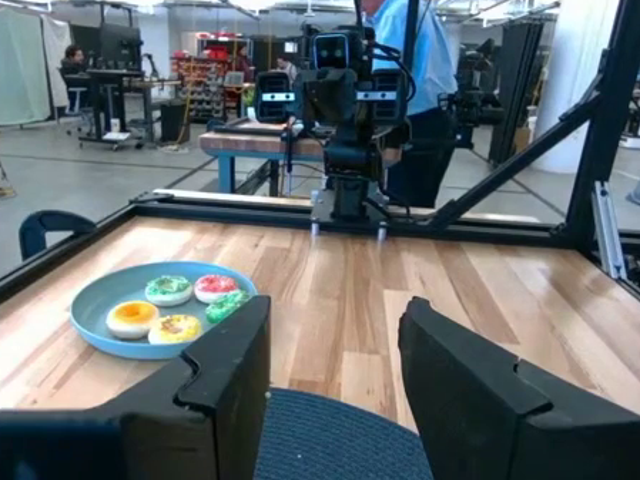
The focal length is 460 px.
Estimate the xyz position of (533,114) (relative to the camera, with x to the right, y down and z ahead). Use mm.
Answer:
(2088, -1230, 4587)

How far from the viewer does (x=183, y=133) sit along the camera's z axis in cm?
514.0

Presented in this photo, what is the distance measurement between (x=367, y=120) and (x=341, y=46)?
13.6 centimetres

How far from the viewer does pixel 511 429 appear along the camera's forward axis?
6.3 centimetres

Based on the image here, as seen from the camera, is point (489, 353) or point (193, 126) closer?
point (489, 353)

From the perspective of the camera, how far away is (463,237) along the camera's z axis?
2.524 ft

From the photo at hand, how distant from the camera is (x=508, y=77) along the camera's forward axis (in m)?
3.97

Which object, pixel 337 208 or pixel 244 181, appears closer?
pixel 337 208

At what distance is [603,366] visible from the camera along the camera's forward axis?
0.45m

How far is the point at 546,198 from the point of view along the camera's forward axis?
3822mm

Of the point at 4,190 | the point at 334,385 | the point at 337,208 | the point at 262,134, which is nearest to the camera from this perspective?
the point at 334,385

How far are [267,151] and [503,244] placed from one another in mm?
1389

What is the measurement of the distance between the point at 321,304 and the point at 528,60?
4000 mm

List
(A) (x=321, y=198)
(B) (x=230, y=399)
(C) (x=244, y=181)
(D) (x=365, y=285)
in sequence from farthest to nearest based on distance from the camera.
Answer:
(C) (x=244, y=181)
(A) (x=321, y=198)
(D) (x=365, y=285)
(B) (x=230, y=399)

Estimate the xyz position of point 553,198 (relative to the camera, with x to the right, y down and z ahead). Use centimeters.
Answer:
(190.7, -33.9, 383.8)

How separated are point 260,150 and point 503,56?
3.04 m

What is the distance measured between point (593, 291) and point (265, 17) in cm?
493.4

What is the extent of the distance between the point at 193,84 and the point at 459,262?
4.74 meters

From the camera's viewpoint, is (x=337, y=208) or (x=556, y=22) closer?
(x=337, y=208)

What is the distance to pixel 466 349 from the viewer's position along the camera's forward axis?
0.259 ft

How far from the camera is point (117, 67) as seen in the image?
4.74 metres

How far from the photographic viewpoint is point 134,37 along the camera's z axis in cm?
472.4

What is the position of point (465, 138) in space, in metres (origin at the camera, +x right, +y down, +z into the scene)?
(0.614, -0.430, 1.981)
